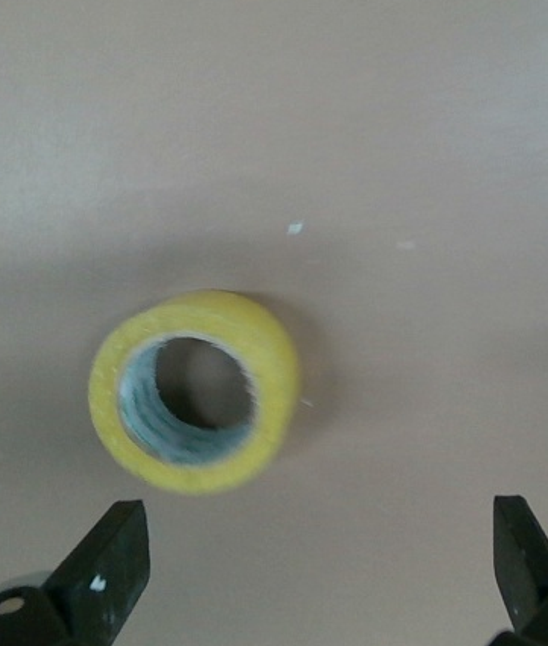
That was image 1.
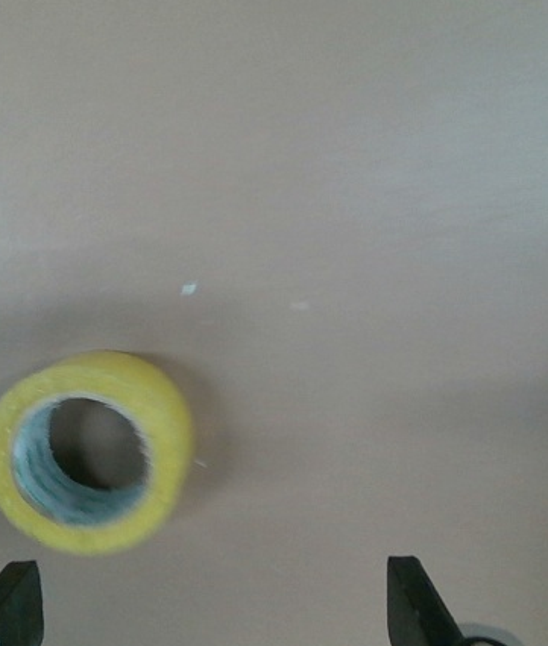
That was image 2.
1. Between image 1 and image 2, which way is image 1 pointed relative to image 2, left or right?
left
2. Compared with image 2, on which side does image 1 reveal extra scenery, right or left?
left
